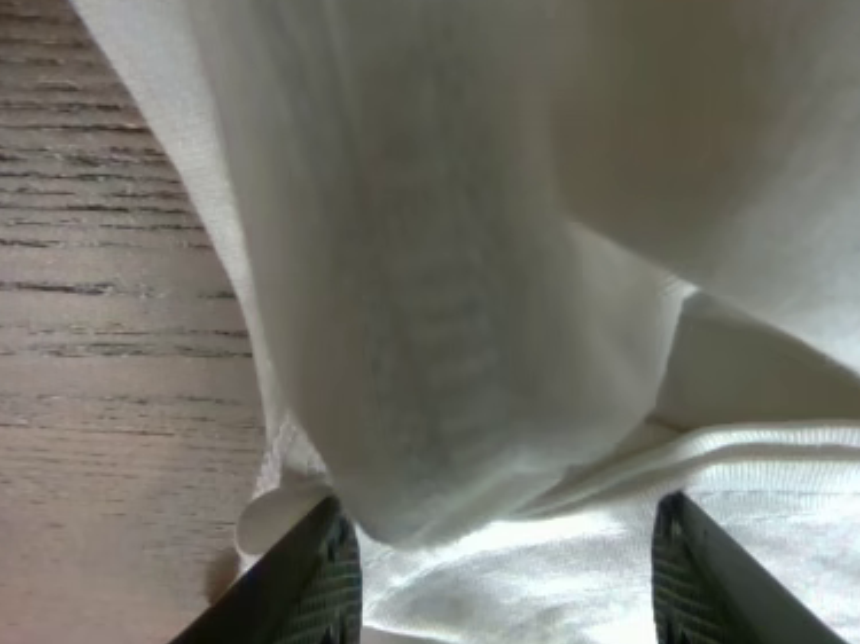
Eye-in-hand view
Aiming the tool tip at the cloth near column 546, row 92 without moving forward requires 0 cm to the right and 5 cm up.
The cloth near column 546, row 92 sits 8 cm from the camera.
